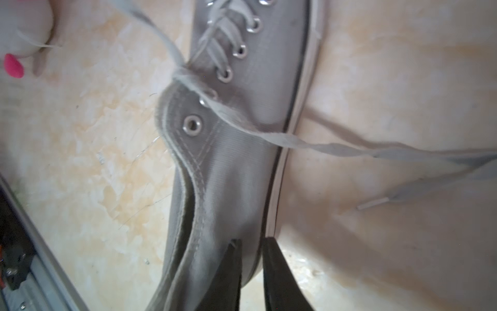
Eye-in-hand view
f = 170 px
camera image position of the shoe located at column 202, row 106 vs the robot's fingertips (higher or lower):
Higher
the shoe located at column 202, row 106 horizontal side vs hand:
Left
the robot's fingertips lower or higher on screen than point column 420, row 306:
Higher
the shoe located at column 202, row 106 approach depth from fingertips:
2 cm
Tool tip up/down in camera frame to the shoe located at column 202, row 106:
Up
